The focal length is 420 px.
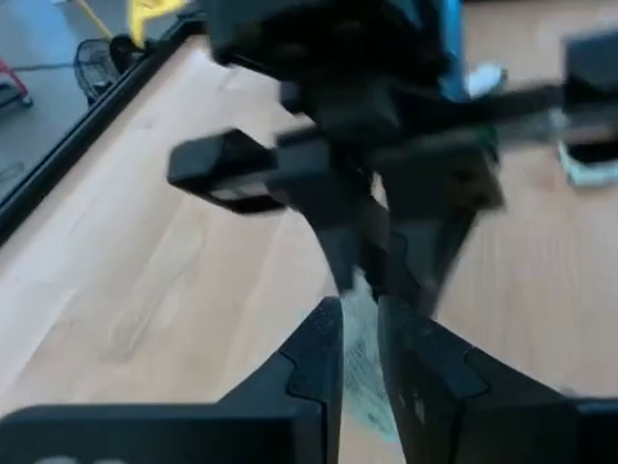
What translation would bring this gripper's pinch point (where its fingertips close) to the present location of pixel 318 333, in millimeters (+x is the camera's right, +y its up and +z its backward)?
(-10, 0, 27)

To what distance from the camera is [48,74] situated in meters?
3.150

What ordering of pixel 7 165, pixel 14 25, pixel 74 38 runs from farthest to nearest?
pixel 14 25 > pixel 74 38 > pixel 7 165

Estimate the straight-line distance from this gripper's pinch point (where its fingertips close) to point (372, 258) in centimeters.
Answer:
4.1

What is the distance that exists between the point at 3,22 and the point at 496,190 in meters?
5.584

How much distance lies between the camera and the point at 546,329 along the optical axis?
0.215 meters

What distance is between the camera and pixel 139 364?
0.844 ft

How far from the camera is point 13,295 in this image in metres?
0.325

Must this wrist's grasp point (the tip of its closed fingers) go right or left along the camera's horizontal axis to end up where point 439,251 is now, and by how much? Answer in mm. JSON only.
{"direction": "right", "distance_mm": 30}

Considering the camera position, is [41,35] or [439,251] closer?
[439,251]

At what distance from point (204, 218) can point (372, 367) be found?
23.8 cm

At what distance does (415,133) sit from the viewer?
13.7 centimetres

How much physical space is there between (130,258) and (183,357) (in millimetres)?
109

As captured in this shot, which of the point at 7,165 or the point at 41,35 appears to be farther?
the point at 41,35

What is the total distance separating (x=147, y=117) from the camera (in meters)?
0.471

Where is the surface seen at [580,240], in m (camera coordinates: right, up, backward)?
(0.163, -0.005, -0.246)

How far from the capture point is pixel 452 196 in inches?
5.18

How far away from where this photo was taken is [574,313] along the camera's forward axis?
0.712 feet

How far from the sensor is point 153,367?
25.3cm

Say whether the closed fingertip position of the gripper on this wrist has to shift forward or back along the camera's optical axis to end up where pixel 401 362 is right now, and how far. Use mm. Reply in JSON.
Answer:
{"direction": "back", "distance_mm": 25}

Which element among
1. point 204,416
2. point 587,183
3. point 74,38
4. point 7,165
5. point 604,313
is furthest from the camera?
point 74,38

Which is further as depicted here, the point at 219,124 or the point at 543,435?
the point at 219,124

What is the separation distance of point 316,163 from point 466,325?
0.462 ft

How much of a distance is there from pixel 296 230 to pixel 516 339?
0.159 meters

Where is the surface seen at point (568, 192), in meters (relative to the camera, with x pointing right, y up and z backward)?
(0.172, 0.026, -0.271)

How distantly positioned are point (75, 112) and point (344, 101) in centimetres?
296.6

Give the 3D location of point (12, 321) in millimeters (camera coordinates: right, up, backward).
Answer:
(-217, -66, -306)
